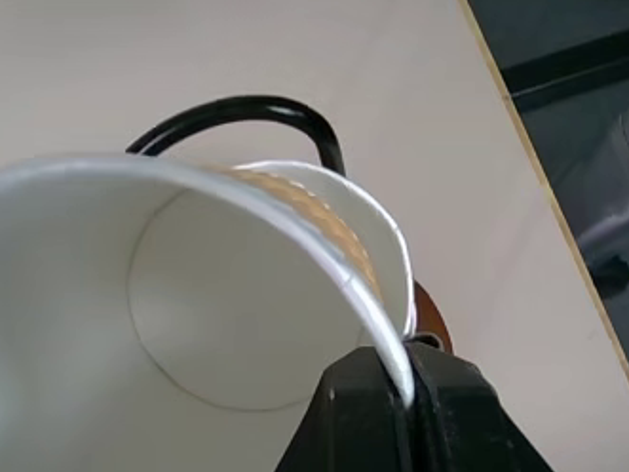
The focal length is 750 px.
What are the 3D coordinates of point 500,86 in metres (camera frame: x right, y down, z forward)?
(0.079, -0.063, 0.325)

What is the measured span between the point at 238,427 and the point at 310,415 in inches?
3.55

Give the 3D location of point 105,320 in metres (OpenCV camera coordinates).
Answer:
(-0.042, 0.017, 0.150)

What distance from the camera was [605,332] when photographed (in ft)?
0.932

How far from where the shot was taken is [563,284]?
292 mm

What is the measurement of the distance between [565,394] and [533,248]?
0.059 m

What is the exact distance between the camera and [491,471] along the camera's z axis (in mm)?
65

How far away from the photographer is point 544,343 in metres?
0.284

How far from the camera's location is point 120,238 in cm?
14.4

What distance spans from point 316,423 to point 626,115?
520mm

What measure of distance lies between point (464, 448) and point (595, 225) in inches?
21.96

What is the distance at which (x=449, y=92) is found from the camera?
12.85 inches

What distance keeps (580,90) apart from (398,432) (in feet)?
3.396

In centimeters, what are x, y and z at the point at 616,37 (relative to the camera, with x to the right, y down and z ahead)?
(40.7, -26.7, 103.9)

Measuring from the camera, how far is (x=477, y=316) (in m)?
0.291

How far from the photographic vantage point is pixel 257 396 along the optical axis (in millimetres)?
163

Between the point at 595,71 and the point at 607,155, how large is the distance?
0.528 meters

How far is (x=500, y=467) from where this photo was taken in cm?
6.5
